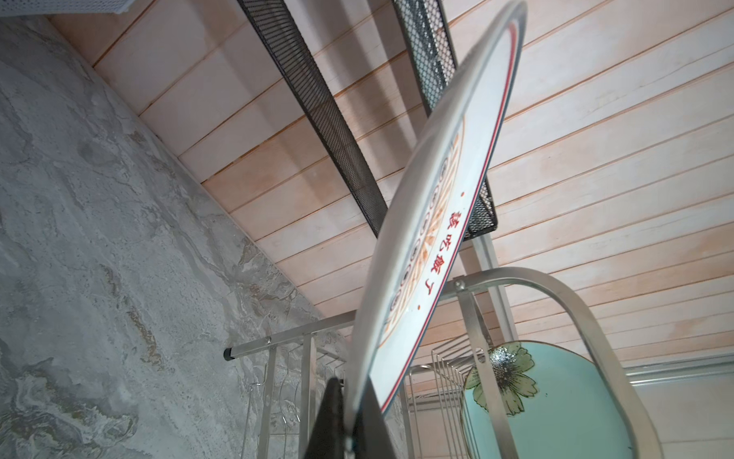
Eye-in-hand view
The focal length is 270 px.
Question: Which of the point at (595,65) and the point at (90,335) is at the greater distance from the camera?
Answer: point at (595,65)

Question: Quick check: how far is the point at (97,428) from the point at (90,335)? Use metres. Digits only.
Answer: 0.078

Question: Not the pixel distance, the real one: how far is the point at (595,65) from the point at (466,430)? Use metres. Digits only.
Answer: 0.485

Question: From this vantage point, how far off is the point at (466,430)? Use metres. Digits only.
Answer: 0.385

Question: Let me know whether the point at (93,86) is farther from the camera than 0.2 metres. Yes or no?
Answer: yes

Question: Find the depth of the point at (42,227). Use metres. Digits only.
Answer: 0.236

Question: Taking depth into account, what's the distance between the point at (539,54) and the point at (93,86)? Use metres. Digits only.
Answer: 0.563

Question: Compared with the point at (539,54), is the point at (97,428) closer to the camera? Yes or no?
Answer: yes

